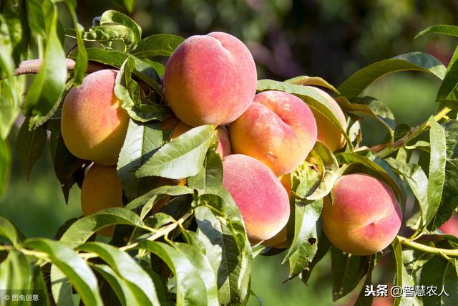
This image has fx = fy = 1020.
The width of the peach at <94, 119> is 7.4 cm.
